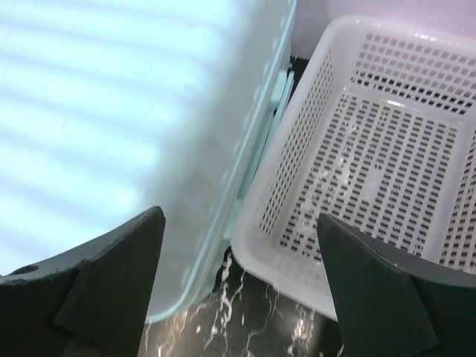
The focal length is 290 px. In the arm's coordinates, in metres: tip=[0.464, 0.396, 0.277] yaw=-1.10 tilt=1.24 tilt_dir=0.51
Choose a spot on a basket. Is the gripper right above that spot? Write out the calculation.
Basket: at (372, 148)
Where the gripper would land: (259, 256)
Error right in the image ≈ 0.162 m
Error up in the image ≈ 0.158 m
Image right, in the arm's axes = (cos(yaw), sin(yaw)) = (cos(-1.10), sin(-1.10)) = (0.454, -0.891)
Image up, in the arm's axes = (-sin(yaw), cos(yaw)) = (0.891, 0.454)
Move = error right · image right + error up · image up = 0.162 · (0.454, -0.891) + 0.158 · (0.891, 0.454) = (0.214, -0.073) m
Target = tip + move = (0.464, 0.396) + (0.214, -0.073) = (0.678, 0.323) m
Length of the move = √(0.214² + (-0.073)²) = 0.226 m
Lined up (within 0.02 m)? 0.226 ≥ 0.02, so no
